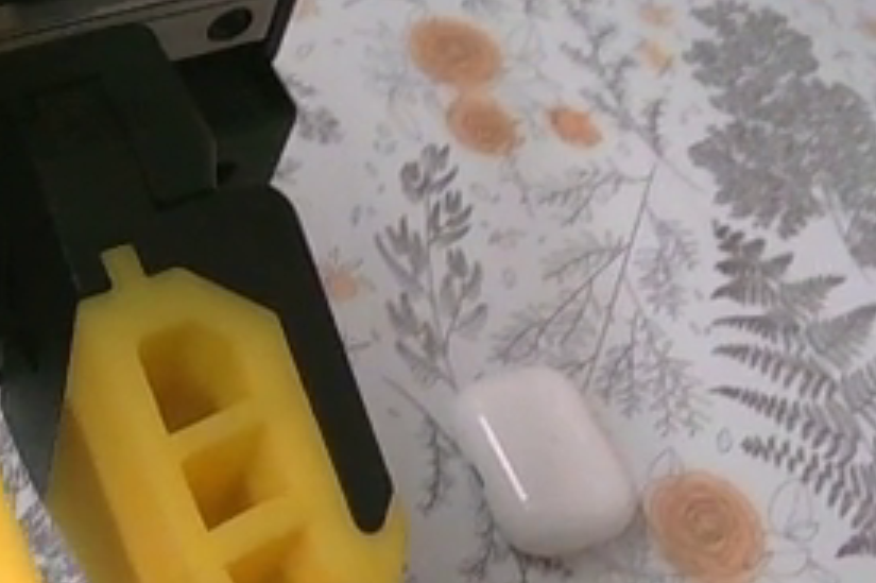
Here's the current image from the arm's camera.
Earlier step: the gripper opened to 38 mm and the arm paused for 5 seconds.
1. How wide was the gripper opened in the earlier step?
38 mm
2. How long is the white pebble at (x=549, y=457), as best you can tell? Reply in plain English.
My estimate is 0.060m.
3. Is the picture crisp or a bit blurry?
A bit blurry
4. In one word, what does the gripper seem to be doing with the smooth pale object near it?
Reaching
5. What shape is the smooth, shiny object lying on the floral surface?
It is a rounded oblong with soft corners.
